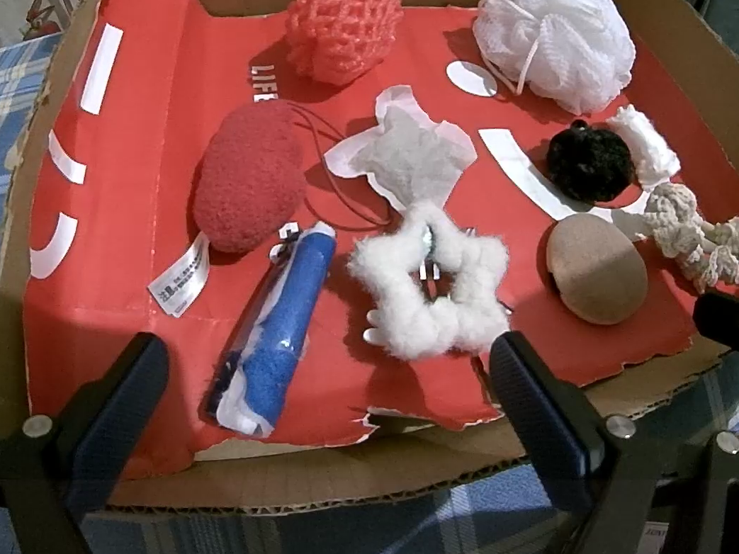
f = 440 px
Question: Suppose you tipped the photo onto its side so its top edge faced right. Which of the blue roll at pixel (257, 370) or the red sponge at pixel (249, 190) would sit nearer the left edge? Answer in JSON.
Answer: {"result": "the blue roll"}

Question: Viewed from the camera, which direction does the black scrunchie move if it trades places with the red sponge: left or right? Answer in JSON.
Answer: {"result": "left"}

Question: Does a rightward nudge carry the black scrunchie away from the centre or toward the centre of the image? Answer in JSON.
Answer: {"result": "away from the centre"}

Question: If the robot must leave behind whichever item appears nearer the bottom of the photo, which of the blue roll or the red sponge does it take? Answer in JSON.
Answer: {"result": "the red sponge"}

